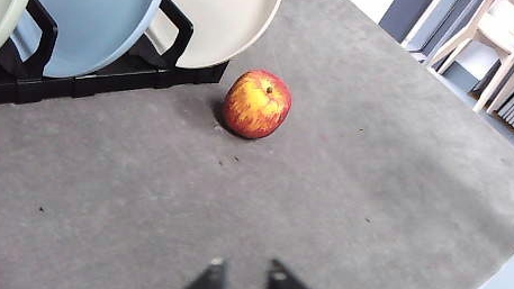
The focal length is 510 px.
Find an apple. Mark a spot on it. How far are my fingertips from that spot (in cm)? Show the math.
Where the fingertips would meet: pixel (246, 277), depth ≈ 13.3 cm
Apple: pixel (257, 104), depth ≈ 54.5 cm
Forward = object depth - fingertip depth = 54.5 - 13.3 = 41.2 cm
Right of the fingertips ≈ 1.1 cm
Down from the fingertips ≈ -10.2 cm
Straight-line distance = √(forward² + right² + down²) = √(41.2² + 1.1² + (-10.2)²) = 42.5 cm
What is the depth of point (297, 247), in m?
0.50
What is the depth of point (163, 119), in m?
0.54
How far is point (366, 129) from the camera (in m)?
0.73
